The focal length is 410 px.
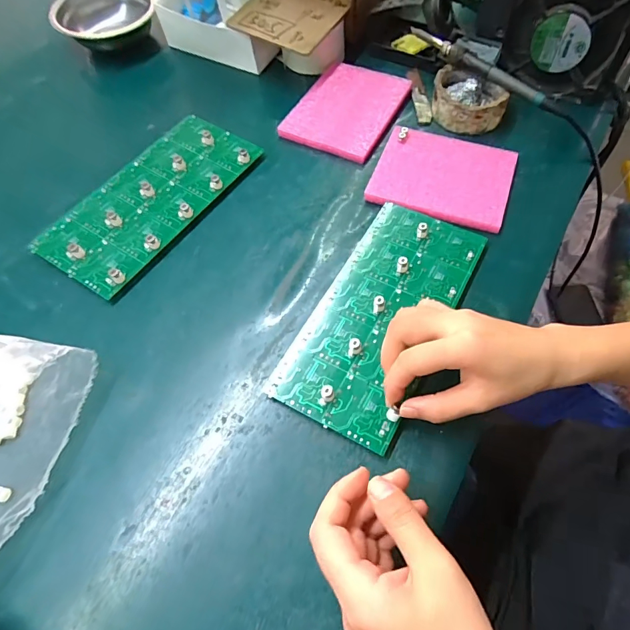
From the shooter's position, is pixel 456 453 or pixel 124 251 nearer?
pixel 456 453

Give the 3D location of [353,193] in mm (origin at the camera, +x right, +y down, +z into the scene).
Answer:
(43, -129, 435)

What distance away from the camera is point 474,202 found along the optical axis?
1.305 ft

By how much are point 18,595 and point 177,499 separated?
10.6cm

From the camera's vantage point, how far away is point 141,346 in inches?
14.34

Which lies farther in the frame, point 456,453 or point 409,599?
point 456,453

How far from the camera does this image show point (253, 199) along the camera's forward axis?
439 millimetres

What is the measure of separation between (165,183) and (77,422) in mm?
253

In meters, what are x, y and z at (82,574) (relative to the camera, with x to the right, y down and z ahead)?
(-0.153, 0.174, 0.290)

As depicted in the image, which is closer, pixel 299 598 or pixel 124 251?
pixel 299 598

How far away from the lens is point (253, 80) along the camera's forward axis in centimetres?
56.1

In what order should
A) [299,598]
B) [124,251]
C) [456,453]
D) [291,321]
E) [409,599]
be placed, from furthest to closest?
[124,251]
[291,321]
[456,453]
[299,598]
[409,599]

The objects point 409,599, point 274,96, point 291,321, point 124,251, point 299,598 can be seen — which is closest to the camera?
point 409,599

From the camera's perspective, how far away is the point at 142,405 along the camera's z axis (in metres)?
0.342

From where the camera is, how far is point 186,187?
450 millimetres

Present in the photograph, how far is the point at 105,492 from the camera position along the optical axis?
31.3cm

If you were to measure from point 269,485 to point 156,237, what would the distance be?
0.845 ft

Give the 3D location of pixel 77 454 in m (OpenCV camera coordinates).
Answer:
(-0.172, 0.103, 0.321)

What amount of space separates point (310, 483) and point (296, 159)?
0.348 meters

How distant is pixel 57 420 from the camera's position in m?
0.335

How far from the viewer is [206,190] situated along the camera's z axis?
0.445m

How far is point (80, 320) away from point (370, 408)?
10.35 inches
